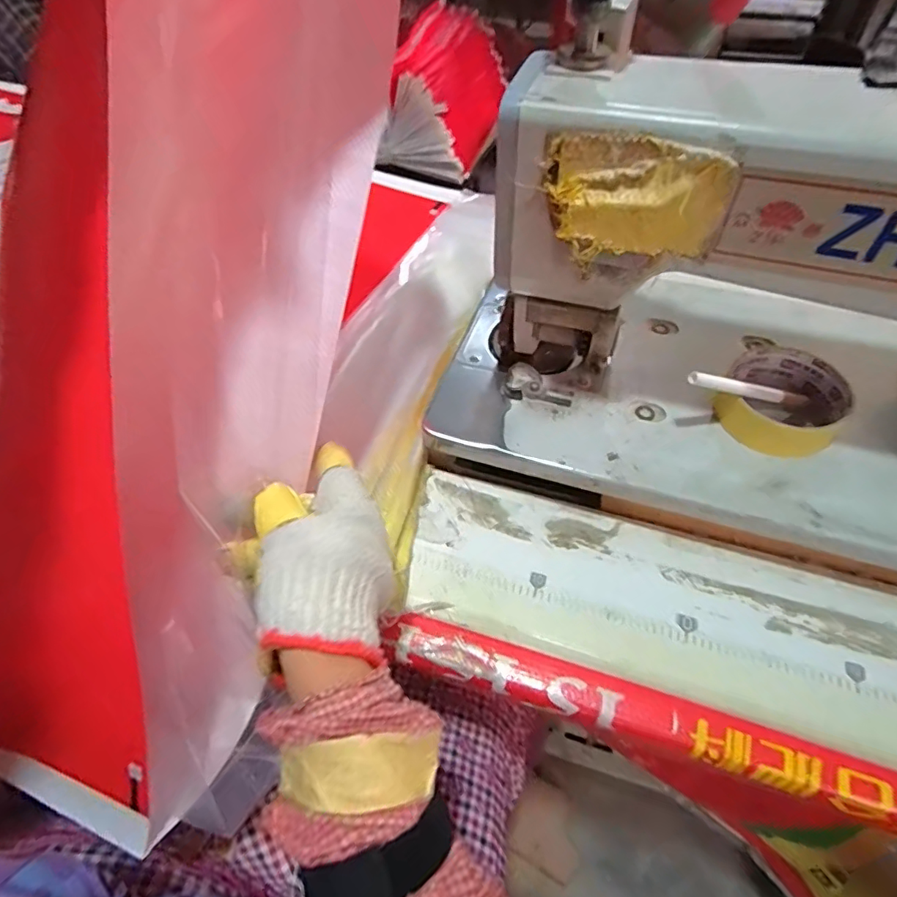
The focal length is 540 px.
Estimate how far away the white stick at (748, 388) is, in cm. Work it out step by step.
Edges: (687, 377), (807, 403)
Real size ~ 8.4 cm
Size in pixels = sqrt((807 - 687)**2 + (403 - 377)**2) = 123 px
Depth = focal length * real size / size in pixels = 540 * 8.4 / 123 = 36.9 cm
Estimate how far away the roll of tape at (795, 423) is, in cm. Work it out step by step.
Edges: (712, 404), (854, 404)
Real size ~ 10.1 cm
Size in pixels = 854 - 712 = 142 px
Depth = focal length * real size / size in pixels = 540 * 10.1 / 142 = 38.4 cm
